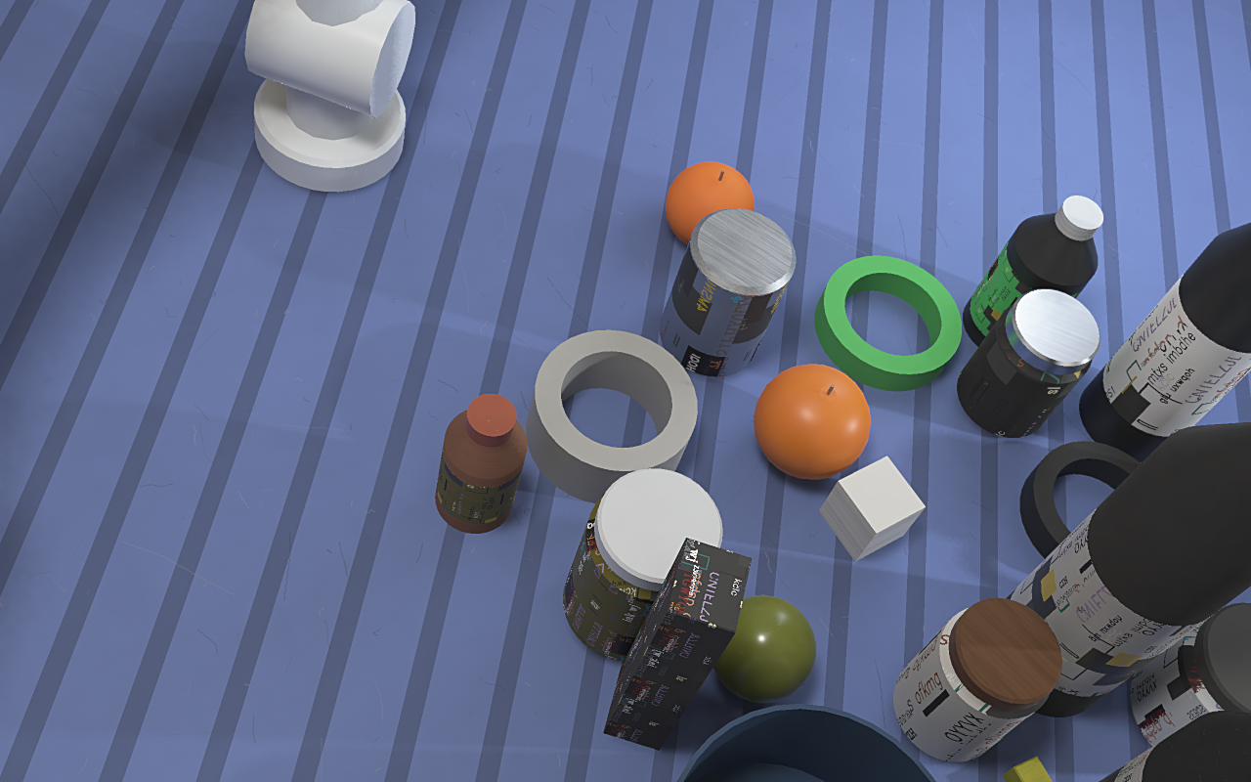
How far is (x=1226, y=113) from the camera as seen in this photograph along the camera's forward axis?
1.303 metres

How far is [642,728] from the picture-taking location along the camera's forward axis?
2.822ft

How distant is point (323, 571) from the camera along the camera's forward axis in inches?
35.61

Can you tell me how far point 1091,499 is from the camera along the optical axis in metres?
1.046

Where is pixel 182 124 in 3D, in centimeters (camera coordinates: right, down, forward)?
(-33.2, -20.0, 107.2)

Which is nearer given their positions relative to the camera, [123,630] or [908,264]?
[123,630]

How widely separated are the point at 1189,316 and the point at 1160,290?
22.9 centimetres

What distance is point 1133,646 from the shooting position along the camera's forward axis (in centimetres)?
84.5

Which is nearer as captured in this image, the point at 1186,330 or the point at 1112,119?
the point at 1186,330

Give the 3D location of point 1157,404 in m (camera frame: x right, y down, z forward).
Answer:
(0.377, 0.009, 1.011)

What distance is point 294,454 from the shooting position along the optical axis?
0.944 m

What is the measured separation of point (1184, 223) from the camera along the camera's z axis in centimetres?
121.7

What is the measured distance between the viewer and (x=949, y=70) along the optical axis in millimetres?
1263

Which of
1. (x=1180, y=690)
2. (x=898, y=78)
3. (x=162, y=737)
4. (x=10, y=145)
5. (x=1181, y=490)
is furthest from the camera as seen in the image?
(x=898, y=78)

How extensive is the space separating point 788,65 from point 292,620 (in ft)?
2.114

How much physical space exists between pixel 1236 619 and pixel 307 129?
0.715 m

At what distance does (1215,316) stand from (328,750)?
0.625 meters
